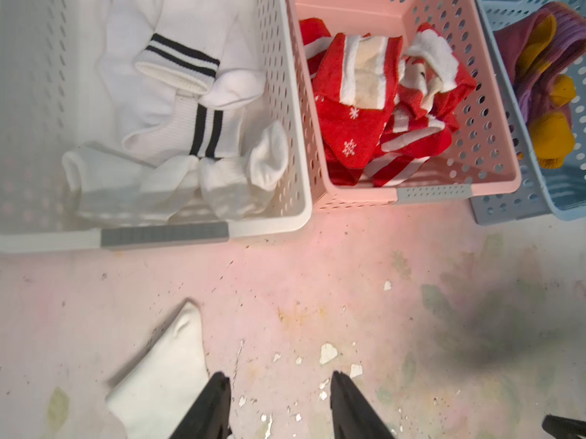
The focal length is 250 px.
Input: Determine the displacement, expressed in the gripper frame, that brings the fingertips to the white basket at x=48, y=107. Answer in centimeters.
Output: 19.7 cm left, then 8.5 cm up, then 17.0 cm forward
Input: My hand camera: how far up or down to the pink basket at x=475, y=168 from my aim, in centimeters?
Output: 2.6 cm up
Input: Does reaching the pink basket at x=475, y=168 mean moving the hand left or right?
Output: right
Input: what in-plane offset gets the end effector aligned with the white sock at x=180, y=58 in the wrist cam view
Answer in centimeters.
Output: 10.7 cm left, then 12.7 cm up
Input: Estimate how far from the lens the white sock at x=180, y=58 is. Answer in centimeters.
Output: 26.3 cm
